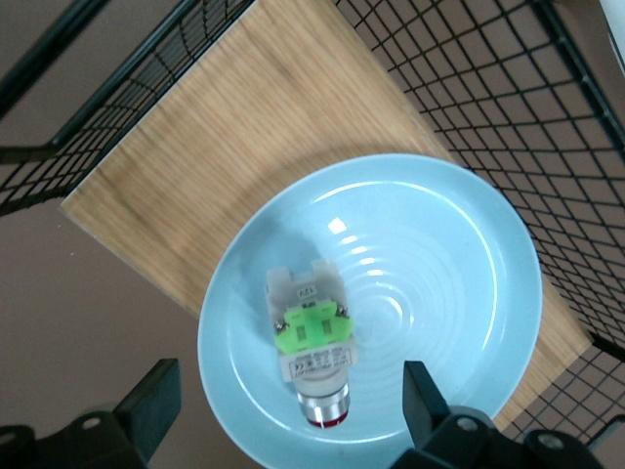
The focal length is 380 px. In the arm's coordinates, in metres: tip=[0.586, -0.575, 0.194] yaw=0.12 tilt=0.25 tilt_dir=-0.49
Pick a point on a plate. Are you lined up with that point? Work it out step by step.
Plate: at (439, 253)
Where the gripper would land: (288, 367)
Error right in the image ~ 0.089 m
Error up in the image ~ 0.041 m
Image right, in the arm's axes = (cos(yaw), sin(yaw)) = (cos(0.12), sin(0.12)) = (0.993, 0.120)
Image up, in the arm's axes = (-sin(yaw), cos(yaw)) = (-0.120, 0.993)
Move = error right * image right + error up * image up = 0.089 * (0.993, 0.120) + 0.041 * (-0.120, 0.993) = (0.083, 0.051) m
Target = tip + move = (0.586, -0.575) + (0.083, 0.051) = (0.669, -0.524) m
Length of the move = sqrt(0.083**2 + 0.051**2) = 0.097 m
Lined up (within 0.02 m)? 0.097 >= 0.02, so no
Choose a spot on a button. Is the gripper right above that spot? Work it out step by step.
Button: at (313, 337)
Where the gripper would land: (288, 367)
Error right in the image ~ 0.012 m
Error up in the image ~ 0.014 m
Image right, in the arm's axes = (cos(yaw), sin(yaw)) = (cos(0.12), sin(0.12)) = (0.993, 0.120)
Image up, in the arm's axes = (-sin(yaw), cos(yaw)) = (-0.120, 0.993)
Move = error right * image right + error up * image up = 0.012 * (0.993, 0.120) + 0.014 * (-0.120, 0.993) = (0.010, 0.015) m
Target = tip + move = (0.586, -0.575) + (0.010, 0.015) = (0.596, -0.560) m
Length of the move = sqrt(0.010**2 + 0.015**2) = 0.018 m
Lined up (within 0.02 m)? 0.018 < 0.02, so yes
